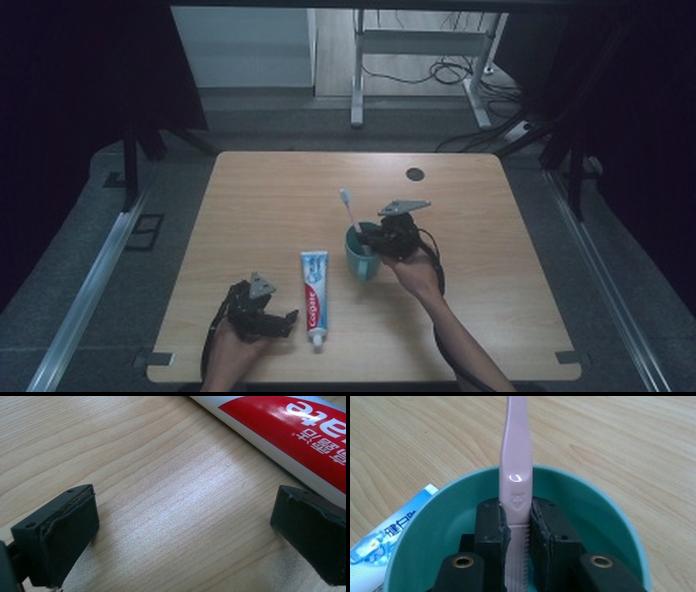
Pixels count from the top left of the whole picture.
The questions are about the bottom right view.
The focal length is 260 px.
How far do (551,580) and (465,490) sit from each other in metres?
0.06

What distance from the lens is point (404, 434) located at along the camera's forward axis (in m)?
0.30

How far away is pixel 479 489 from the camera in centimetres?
11.2

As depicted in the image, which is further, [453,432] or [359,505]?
[453,432]

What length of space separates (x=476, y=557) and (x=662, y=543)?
0.17 meters

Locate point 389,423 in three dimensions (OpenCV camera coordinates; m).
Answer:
(-0.166, -0.088, 0.312)

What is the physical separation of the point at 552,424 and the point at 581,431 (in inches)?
1.24

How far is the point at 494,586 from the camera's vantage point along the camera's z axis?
0.240ft

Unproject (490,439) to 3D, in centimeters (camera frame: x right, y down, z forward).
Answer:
(-3.4, -5.7, 27.7)

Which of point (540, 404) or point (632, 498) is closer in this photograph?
point (632, 498)

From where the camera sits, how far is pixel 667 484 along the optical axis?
228 mm

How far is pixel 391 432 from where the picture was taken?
0.30 metres

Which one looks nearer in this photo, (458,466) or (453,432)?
(458,466)

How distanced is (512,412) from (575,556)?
0.156ft

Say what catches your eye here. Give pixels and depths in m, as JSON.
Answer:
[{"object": "toothbrush handle", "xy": [517, 437], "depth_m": 0.084}]

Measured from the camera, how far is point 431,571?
109 mm

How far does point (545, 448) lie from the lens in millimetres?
263

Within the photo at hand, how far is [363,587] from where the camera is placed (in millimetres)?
163
